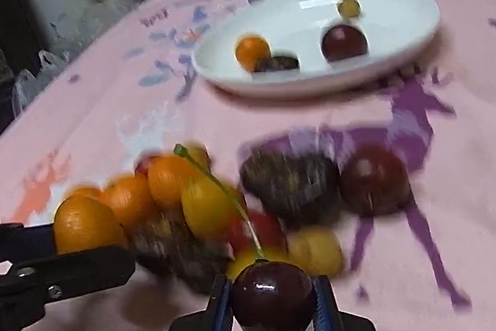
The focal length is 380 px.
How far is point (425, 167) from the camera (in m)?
0.222
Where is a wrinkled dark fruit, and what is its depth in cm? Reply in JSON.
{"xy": [296, 190], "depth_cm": 19.7}
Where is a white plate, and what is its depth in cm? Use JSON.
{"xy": [398, 19], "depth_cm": 35.8}
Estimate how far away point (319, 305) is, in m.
0.106
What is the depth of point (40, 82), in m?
1.162
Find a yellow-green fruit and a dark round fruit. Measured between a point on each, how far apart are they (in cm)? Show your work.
Yellow-green fruit: at (313, 248), depth ≈ 18.0 cm
Dark round fruit: at (374, 182), depth ≈ 19.0 cm
Offset in the image plane ≈ 4.6 cm
Depth offset = 19.0 - 18.0 = 1.0 cm
Total distance = √(offset in the image plane² + depth offset²) = √(4.6² + 1.0²) = 4.7 cm
